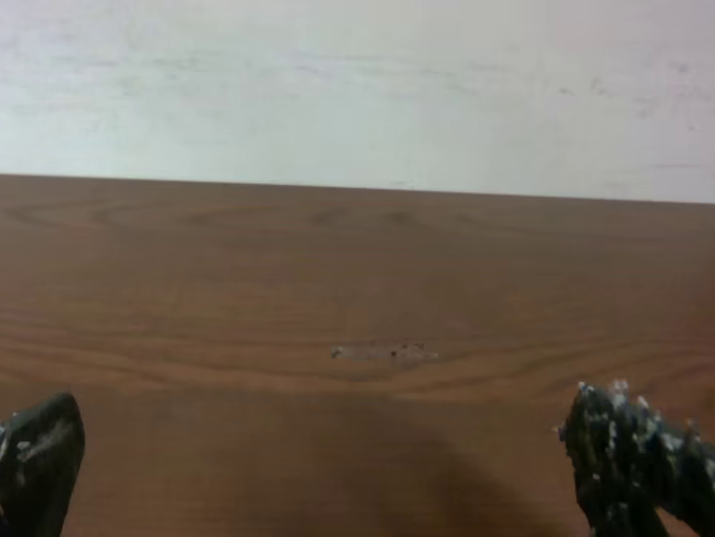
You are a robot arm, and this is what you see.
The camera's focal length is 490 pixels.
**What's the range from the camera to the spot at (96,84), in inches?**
roughly 20.8 inches

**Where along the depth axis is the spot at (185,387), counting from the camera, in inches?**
roughly 12.4 inches

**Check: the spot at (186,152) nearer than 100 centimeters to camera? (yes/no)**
yes

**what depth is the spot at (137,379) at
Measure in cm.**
roughly 31.5 centimeters

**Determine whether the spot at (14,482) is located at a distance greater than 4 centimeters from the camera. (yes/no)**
yes

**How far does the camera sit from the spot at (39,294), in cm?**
roughly 38.0 centimeters

